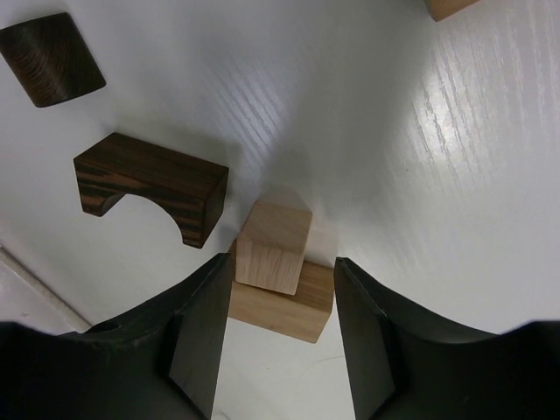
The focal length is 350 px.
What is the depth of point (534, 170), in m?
0.135
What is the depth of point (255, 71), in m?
0.134
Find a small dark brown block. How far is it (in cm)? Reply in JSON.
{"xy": [47, 54], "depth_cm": 13.3}
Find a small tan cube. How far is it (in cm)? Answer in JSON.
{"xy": [275, 232], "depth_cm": 15.4}
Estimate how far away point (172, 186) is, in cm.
14.3
